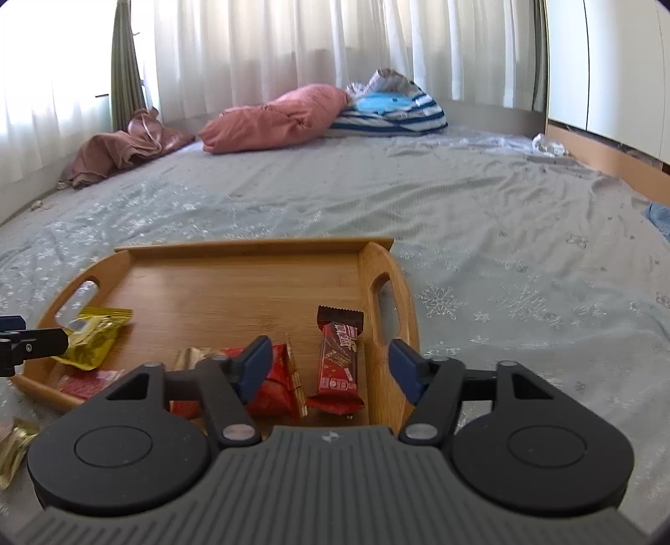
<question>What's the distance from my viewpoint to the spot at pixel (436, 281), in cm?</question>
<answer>30.7</answer>
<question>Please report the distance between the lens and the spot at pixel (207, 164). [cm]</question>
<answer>87.1</answer>
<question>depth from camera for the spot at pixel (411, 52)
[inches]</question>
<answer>48.7</answer>
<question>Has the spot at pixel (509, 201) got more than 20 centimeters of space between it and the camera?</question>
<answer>yes</answer>
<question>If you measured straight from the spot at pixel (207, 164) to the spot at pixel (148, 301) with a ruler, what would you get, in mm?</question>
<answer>702</answer>
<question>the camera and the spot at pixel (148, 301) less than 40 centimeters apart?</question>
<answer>yes</answer>
